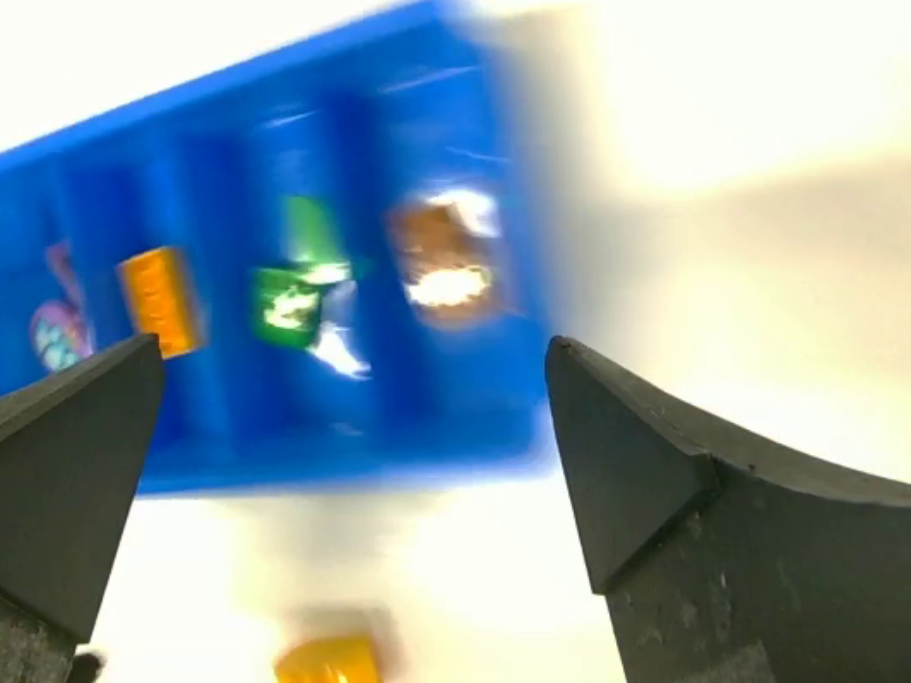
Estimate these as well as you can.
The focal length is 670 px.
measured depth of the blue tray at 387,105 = 14.1 inches
